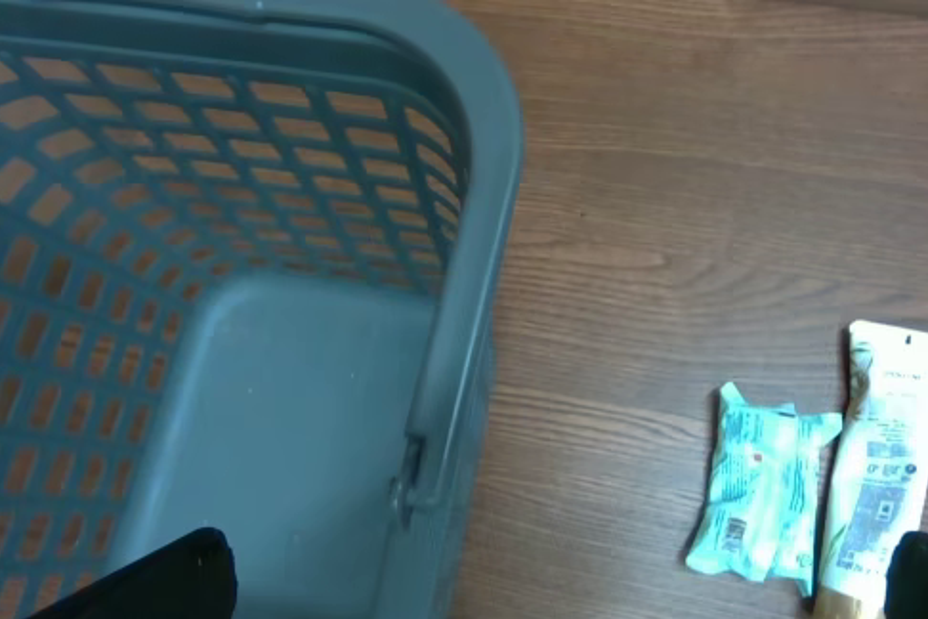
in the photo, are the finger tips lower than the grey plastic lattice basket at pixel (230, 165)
yes
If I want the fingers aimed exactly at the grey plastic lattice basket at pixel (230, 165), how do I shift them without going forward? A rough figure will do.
left: 167 millimetres, up: 16 millimetres
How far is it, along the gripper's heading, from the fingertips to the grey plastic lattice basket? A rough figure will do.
roughly 257 millimetres
